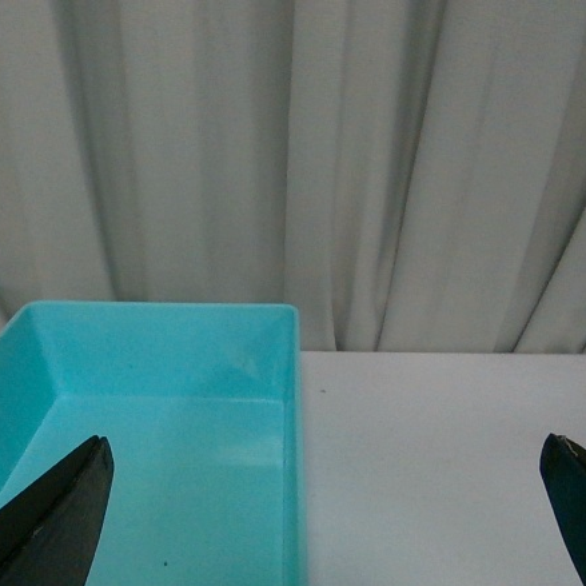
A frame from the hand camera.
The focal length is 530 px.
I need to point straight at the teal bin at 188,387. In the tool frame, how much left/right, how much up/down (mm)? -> Move 84 mm to the left and 228 mm down.
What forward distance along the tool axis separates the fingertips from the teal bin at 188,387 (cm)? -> Approx. 32.7 cm.
